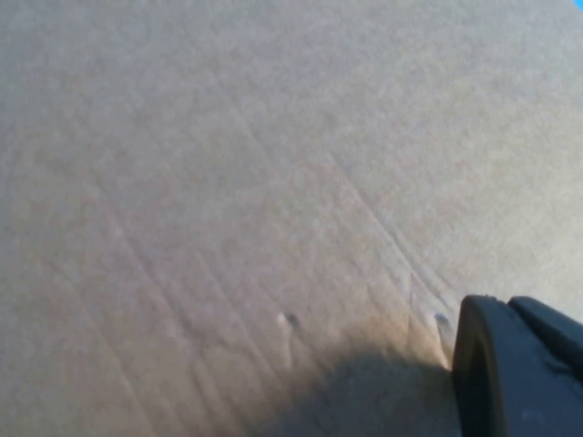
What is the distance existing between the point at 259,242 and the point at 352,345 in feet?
0.07

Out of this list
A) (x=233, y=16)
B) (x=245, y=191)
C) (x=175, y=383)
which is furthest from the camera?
(x=233, y=16)

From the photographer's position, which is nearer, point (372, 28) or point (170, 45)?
point (170, 45)

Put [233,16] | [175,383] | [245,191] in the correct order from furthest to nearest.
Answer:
[233,16] > [245,191] > [175,383]

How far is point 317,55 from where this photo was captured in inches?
4.76

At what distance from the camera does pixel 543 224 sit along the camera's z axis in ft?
0.38

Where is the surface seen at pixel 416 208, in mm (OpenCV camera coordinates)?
(24, -3, 107)

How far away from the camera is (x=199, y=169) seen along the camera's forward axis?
0.09 m

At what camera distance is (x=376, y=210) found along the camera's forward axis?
103 mm

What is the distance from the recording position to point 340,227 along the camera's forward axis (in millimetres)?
98

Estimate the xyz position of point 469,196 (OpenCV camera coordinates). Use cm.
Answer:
(3.6, -0.6, 11.4)

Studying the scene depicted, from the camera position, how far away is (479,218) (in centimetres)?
11.1

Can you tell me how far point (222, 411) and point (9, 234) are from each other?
3.8 centimetres

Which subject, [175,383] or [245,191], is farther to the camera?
[245,191]

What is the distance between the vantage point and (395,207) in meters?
0.10

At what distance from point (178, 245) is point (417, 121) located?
62 mm

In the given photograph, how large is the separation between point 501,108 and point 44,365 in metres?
0.11

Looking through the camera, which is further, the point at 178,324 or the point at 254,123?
the point at 254,123

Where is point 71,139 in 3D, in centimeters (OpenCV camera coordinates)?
(-3.5, -1.4, 8.9)

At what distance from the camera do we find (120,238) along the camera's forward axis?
0.273ft

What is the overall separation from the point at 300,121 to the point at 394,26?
0.05 m

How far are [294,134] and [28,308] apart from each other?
56 millimetres

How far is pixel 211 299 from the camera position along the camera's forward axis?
0.08 metres
